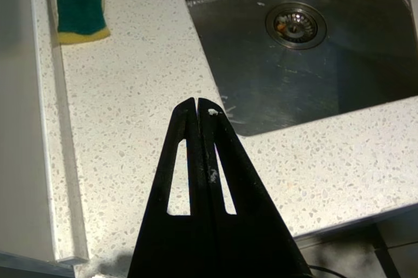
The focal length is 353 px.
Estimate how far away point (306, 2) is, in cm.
68.9
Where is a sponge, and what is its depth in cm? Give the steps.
Pixel: (80, 5)
Edge pixels: (56, 8), (103, 2)
Size in pixels = √((103 − 56)² + (8 − 2)²) = 47 px
Actual size ≈ 5.2 cm
Distance from the camera = focal length × actual size / size in pixels = 353 × 5.2 / 47 = 39.1 cm
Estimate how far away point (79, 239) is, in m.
0.297
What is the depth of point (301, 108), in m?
0.582
